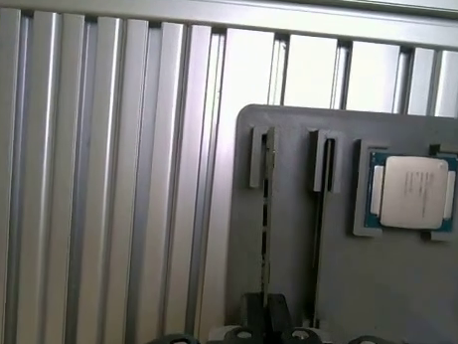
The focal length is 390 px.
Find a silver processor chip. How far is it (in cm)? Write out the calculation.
Location: (415, 180)
Endpoints: (410, 227), (417, 157)
Size in pixels = sqrt((417 - 410)^2 + (227 - 157)^2) = 70 px
True size: about 4.1 cm
Depth = focal length * true size / size in pixels = 390 * 4.1 / 70 = 22.8 cm
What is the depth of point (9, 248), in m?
0.253
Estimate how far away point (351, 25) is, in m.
0.243
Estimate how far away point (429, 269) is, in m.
0.245
